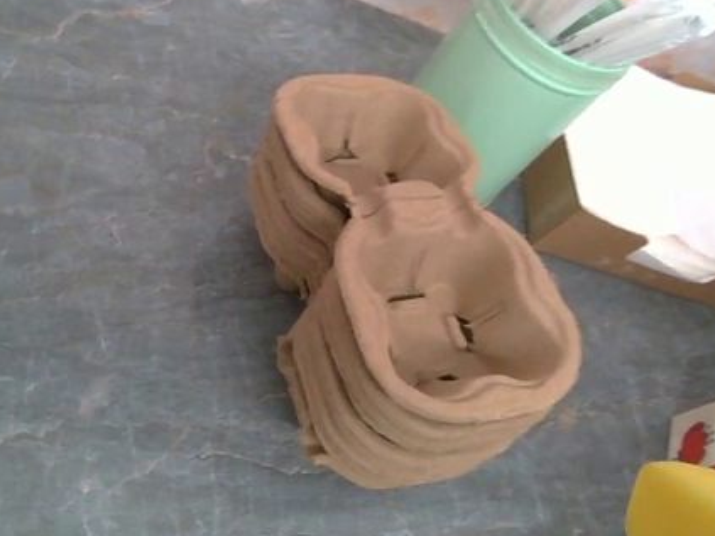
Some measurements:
dist point <322, 53> to point <494, 364>? Use cm. Answer in JSON.
Answer:
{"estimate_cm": 31.4}
Which has the larger depth value, point <425, 501> or point <19, 359>? Answer in JSON.
Answer:
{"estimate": "point <425, 501>"}
Point <494, 364> and point <322, 53>: which one is nearer to the camera? Answer in JSON.
Answer:
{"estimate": "point <494, 364>"}
From where the camera stands, is point <300, 239> or point <644, 325> closer? Answer in JSON.
Answer:
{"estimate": "point <300, 239>"}
How far off is point <19, 359> from point <404, 159>? Use cm. Answer in JSON.
Answer:
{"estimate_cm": 24.2}
I want to know how far point <644, 325> is from point <300, 239>. Use cm. Answer in JSON.
Answer:
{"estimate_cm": 32.0}
What's the camera depth reading for point <404, 159>? Use cm. Answer in JSON.
Answer:
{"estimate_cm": 39.8}
